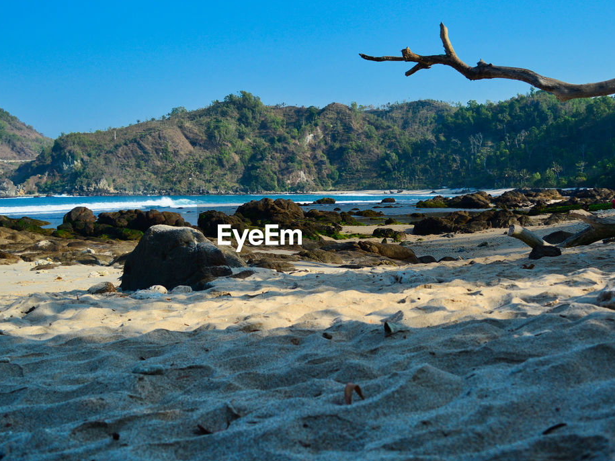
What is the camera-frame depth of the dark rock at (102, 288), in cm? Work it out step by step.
Edges: (87, 292), (116, 288)
True size across the line of sight: about 38.3 cm
Size in the image = sqrt((116 - 87)^2 + (292 - 288)^2) = 29 px
Focal length: about 480 px
Depth = focal length * true size / size in the image = 480 * 38.3 / 29 = 633.9 cm
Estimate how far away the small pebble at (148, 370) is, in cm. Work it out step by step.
Edges: (132, 369), (164, 369)
True size across the line of sight: about 17.5 cm
Size in the image = 164 - 132 = 32 px
Depth = focal length * true size / size in the image = 480 * 17.5 / 32 = 262.5 cm
